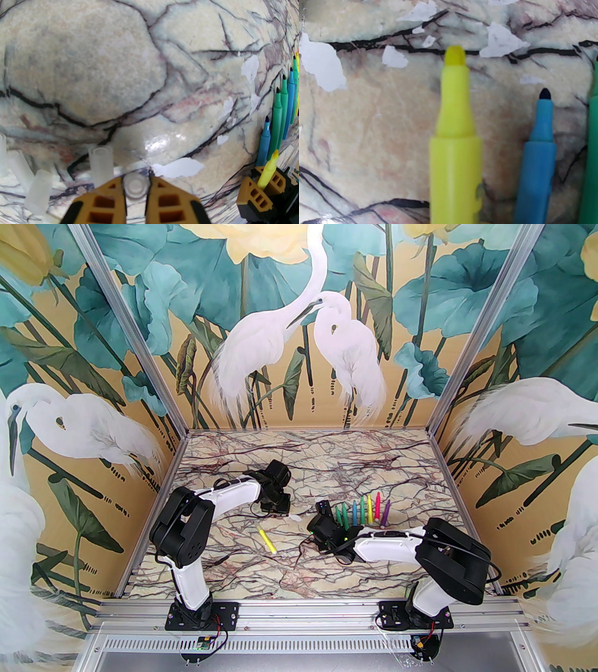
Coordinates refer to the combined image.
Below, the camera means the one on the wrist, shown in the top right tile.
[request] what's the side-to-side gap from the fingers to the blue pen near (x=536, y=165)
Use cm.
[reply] Right: 3.1 centimeters
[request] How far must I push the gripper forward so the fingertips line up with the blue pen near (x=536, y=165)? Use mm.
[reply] 13 millimeters
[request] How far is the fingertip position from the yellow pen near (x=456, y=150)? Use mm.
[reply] 47 millimeters
